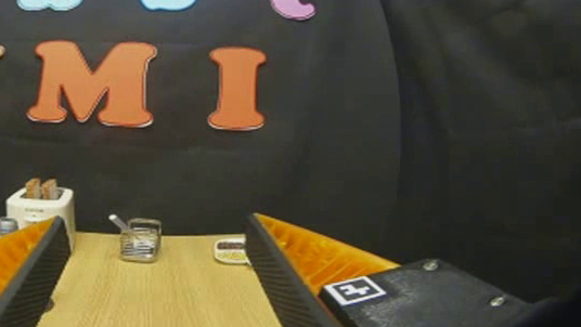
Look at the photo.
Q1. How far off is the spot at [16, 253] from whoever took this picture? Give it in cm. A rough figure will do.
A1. About 9 centimeters.

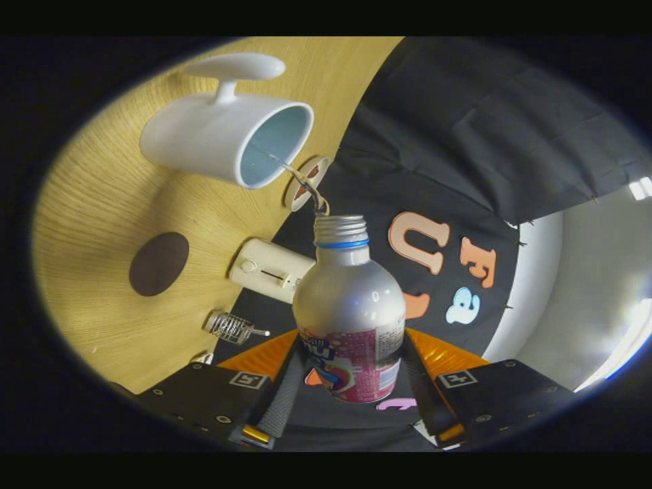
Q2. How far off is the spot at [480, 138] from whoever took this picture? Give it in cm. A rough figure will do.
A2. About 65 centimeters.

